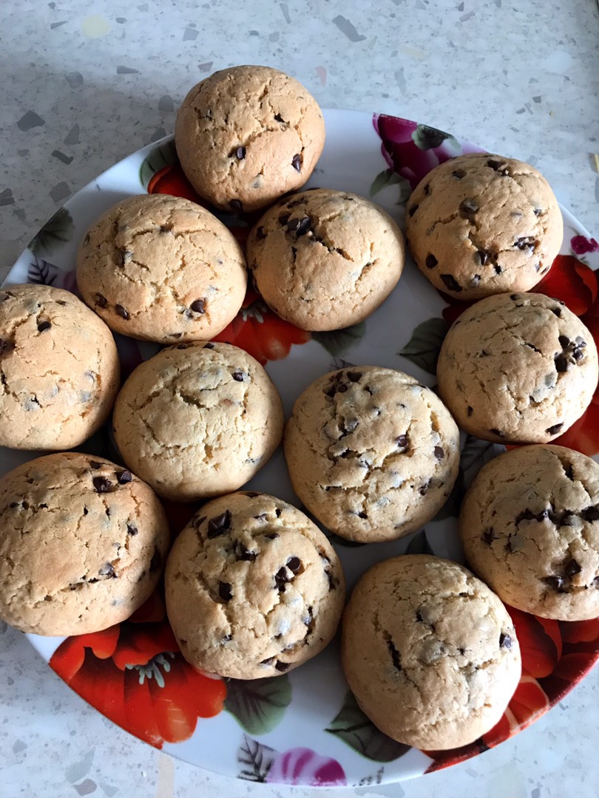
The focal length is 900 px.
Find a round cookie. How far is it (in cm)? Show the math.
Position in the image: (429, 652)
Edges: (384, 561), (472, 741)
Apparent size = √((472 − 384)² + (741 − 561)²) = 200 px
Real size ≈ 6.9 cm
Distance from the camera = focal length × real size / apparent size = 900 × 6.9 / 200 = 31.1 cm
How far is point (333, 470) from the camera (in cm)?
32.6
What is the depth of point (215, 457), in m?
0.325
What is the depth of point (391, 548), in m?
0.349
